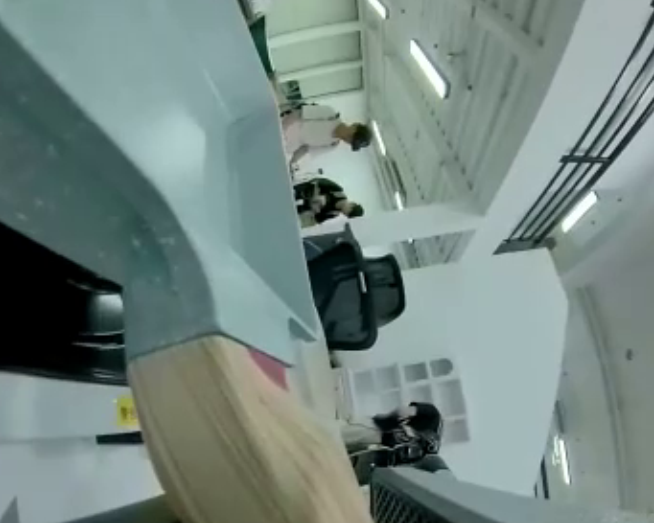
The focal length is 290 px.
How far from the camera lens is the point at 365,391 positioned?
9.001ft

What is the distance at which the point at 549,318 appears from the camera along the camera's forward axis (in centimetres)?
303.9

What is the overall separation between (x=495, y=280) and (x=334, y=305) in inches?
116.28

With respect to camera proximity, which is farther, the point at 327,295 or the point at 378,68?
the point at 378,68

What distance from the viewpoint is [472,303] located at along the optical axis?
10.510 ft

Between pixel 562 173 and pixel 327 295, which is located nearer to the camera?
pixel 327 295

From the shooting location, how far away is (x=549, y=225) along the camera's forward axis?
325.0 centimetres

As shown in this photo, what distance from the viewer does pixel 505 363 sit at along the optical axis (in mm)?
2837

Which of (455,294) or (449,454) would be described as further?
(455,294)

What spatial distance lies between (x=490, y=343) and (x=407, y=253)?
2.54 metres

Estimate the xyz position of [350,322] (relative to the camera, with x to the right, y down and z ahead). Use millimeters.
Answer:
(93, 246, 1149)

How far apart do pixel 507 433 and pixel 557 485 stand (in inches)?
142.08

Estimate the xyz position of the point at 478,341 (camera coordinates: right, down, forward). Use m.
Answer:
(1.741, 0.863, 2.975)

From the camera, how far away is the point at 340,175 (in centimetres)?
514.8

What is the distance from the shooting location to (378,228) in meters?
2.77

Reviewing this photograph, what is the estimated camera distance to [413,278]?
3.44m

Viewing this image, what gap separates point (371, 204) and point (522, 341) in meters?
3.12
